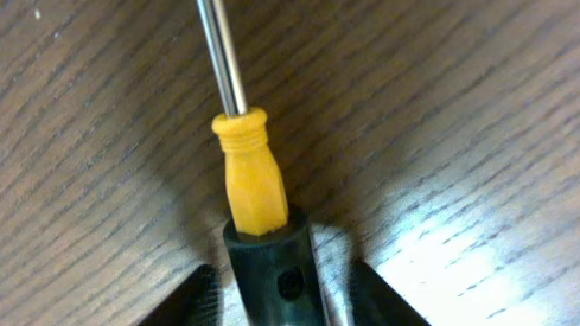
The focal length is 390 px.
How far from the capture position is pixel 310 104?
79mm

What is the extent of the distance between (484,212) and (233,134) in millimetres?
58

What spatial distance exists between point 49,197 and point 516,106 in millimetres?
107

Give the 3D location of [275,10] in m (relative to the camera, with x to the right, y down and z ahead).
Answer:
(-0.003, -0.029, 0.072)

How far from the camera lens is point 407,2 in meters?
0.070

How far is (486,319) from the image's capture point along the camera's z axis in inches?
3.82

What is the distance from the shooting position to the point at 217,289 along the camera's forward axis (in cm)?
9.1

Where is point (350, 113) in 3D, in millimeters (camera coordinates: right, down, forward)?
(12, -10, 79)

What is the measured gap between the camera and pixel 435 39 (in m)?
0.072

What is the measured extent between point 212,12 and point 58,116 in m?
0.044

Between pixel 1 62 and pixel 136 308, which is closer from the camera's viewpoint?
pixel 1 62

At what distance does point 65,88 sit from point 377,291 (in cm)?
7.8

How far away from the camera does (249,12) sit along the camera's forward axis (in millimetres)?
72

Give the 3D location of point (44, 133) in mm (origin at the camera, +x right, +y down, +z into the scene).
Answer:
(-56, -7, 85)

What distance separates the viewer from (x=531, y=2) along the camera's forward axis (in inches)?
2.72

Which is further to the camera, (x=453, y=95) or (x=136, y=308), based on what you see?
(x=136, y=308)

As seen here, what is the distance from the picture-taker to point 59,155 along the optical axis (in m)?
0.087

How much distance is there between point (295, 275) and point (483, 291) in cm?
4.9

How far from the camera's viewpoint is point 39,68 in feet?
0.260

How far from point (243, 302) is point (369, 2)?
2.56 inches

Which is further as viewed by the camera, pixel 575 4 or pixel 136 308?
pixel 136 308
